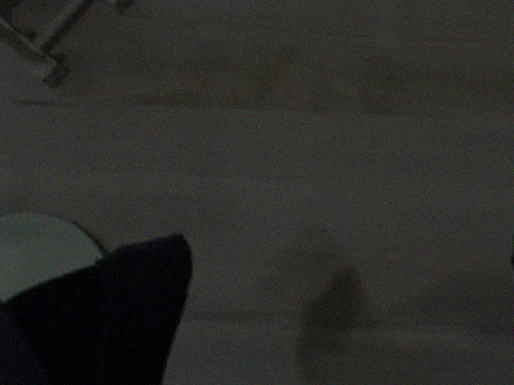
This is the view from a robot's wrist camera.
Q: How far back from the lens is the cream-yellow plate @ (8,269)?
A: around 46.4 centimetres
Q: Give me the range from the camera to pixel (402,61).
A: around 45.5 centimetres
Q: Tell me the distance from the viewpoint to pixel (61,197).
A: around 47.4 centimetres
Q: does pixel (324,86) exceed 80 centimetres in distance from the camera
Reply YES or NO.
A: NO
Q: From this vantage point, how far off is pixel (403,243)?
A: around 43.2 centimetres
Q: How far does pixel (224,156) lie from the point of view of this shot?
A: around 46.1 centimetres
